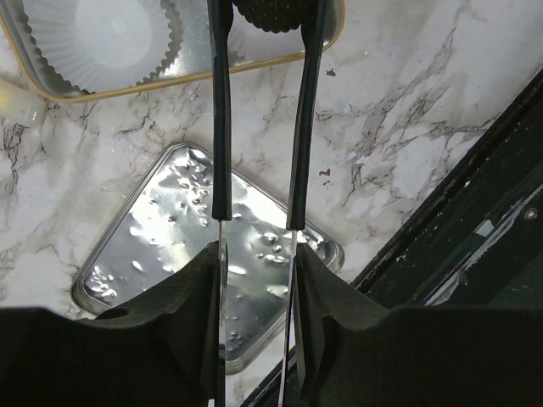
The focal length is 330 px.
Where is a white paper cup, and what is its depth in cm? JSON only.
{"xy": [104, 46], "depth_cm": 22.2}
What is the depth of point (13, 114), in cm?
22.7
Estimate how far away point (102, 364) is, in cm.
4.8
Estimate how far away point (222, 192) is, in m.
0.121
